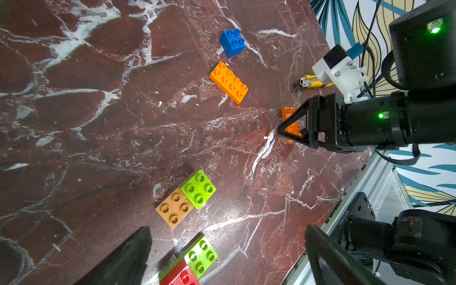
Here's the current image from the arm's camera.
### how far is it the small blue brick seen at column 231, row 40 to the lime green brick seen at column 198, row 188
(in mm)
229 millimeters.

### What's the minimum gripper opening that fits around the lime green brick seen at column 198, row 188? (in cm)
3.1 centimeters.

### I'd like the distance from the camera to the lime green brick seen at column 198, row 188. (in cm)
19.1 centimeters.

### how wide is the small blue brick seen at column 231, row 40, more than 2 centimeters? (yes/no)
Yes.

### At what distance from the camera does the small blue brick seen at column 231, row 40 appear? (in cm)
26.8 centimeters.

